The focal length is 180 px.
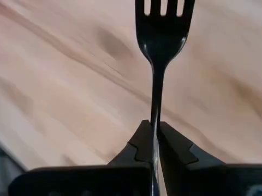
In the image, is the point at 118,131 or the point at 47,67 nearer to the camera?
the point at 118,131

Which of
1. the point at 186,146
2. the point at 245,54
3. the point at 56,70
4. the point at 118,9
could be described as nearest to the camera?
the point at 186,146

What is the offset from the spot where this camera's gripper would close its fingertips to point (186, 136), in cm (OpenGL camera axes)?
(2.7, -1.3, -3.2)

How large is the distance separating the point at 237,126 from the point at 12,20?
0.256m

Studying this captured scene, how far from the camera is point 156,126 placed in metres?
0.094

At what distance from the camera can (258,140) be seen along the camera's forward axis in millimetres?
114

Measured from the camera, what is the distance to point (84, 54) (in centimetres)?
17.0

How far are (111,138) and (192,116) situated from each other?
0.291 ft

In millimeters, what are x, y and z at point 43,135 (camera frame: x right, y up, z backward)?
(-117, -51, -245)

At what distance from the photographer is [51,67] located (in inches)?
7.86

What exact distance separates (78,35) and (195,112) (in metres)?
0.126

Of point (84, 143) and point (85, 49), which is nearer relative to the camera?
point (85, 49)

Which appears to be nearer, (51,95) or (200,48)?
(200,48)

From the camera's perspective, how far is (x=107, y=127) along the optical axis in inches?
7.14

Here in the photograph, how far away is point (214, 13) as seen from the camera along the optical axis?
108 mm

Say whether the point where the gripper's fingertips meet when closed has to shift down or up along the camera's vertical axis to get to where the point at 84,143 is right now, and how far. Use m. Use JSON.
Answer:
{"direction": "down", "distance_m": 0.033}

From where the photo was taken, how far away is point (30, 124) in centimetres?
25.4

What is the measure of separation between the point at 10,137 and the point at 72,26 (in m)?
0.232

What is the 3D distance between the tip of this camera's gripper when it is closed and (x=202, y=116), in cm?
4.2

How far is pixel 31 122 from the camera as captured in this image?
25.0 centimetres

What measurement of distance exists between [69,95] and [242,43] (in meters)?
0.167

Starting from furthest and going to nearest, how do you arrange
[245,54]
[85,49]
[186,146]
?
1. [85,49]
2. [245,54]
3. [186,146]

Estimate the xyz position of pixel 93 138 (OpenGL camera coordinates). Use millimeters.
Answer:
(-41, -44, -196)

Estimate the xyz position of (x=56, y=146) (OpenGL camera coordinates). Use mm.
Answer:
(-97, -63, -237)

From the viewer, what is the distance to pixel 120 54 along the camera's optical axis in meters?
0.150

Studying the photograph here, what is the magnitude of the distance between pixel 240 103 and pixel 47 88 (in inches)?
7.83

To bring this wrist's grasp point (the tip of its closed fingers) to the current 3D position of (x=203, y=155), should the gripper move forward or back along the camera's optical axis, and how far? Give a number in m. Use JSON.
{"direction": "back", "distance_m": 0.045}
